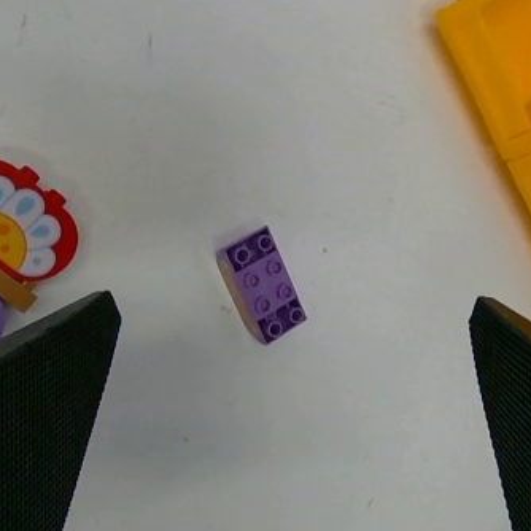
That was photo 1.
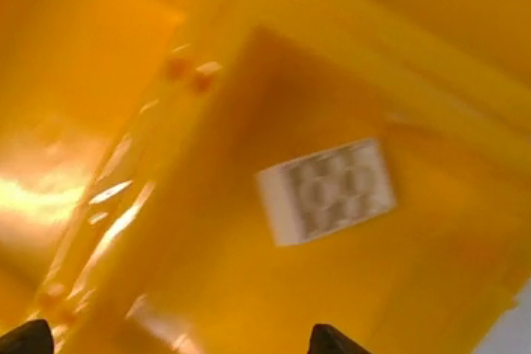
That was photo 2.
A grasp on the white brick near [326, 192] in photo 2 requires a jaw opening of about 3.1 cm.
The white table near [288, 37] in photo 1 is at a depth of 38.8 cm.
